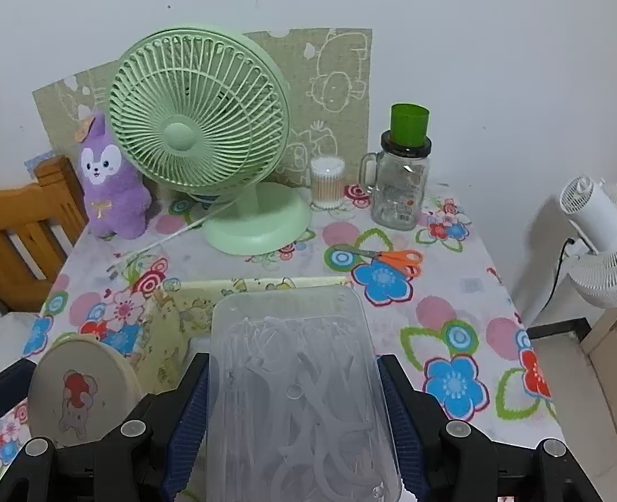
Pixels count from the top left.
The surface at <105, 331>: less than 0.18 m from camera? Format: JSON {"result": false}
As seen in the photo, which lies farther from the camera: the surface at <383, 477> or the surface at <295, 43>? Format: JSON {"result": "surface at <295, 43>"}
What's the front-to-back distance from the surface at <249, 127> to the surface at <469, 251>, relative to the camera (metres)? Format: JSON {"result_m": 0.163}
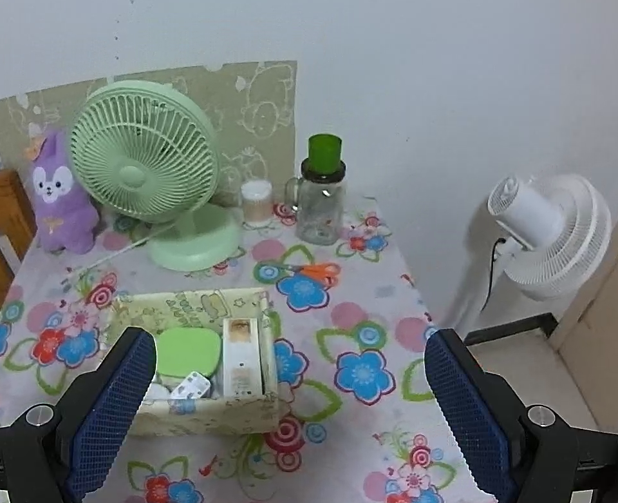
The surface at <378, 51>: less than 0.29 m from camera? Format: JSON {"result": false}
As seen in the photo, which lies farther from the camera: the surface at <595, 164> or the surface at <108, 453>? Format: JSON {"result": "surface at <595, 164>"}
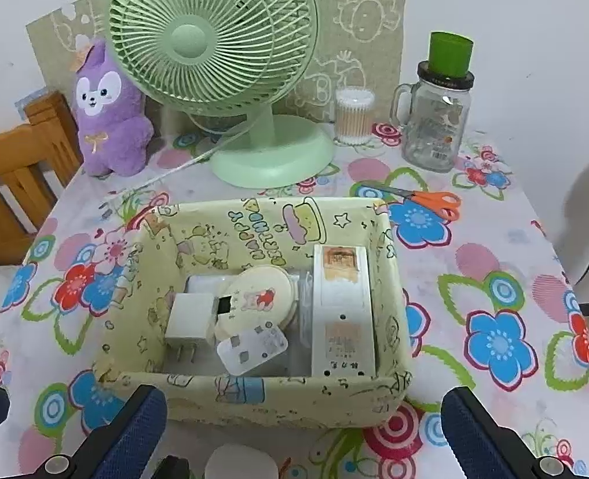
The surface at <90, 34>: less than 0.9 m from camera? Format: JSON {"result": true}
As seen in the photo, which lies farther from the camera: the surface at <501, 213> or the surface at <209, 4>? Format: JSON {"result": "surface at <501, 213>"}
